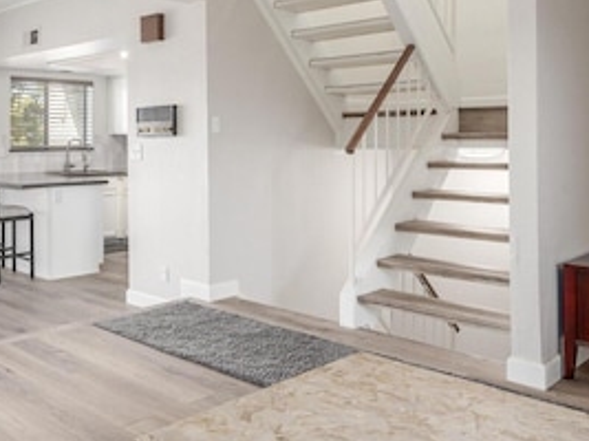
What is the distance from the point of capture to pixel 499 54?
5.16 m

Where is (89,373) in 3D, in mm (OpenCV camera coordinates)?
(-992, 741, 3064)

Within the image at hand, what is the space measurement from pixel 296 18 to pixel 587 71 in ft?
6.40

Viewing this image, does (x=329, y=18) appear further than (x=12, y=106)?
No

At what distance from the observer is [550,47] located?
3.24 m

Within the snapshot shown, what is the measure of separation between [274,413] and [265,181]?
3154 mm

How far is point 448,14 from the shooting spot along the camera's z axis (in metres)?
4.84

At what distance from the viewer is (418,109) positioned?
4.86 metres

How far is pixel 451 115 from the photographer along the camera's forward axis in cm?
487

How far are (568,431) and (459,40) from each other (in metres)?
4.00

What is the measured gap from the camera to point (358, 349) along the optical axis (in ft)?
12.1

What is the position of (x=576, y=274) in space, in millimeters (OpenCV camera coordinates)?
(1212, 216, 3383)

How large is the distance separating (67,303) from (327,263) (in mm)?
2068

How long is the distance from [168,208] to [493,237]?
78.8 inches

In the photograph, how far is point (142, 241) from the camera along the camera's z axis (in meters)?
4.64

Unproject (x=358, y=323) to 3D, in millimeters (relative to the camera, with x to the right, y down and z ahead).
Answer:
(342, 610, 4292)

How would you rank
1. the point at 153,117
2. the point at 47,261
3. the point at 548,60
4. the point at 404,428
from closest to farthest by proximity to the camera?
1. the point at 404,428
2. the point at 548,60
3. the point at 153,117
4. the point at 47,261

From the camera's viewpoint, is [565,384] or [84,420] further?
[565,384]

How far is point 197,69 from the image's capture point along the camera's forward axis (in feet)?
13.9

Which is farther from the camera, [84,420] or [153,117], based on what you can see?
[153,117]

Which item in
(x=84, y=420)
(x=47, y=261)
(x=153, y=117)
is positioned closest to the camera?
(x=84, y=420)

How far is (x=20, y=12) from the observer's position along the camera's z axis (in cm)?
539

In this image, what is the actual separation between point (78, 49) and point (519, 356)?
3806mm
